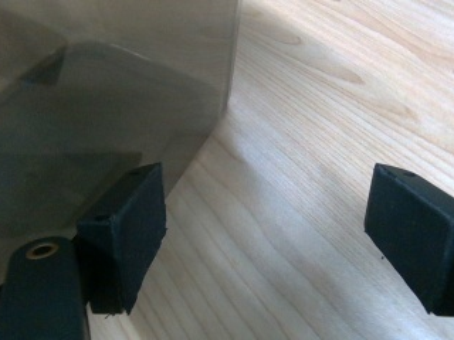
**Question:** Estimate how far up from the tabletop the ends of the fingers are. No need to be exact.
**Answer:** 30 millimetres

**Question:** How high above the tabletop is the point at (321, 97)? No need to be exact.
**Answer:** 0 millimetres

